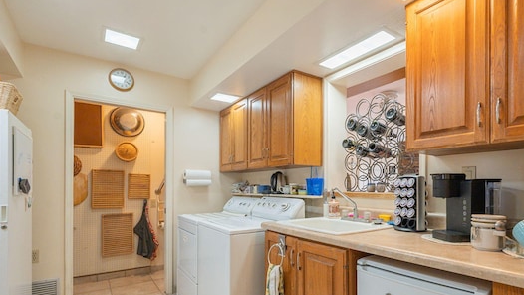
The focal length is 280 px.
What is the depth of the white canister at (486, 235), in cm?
114.9
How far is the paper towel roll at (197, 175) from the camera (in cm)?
339.6
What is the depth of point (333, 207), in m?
2.31
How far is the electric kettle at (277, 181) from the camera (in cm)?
294.5
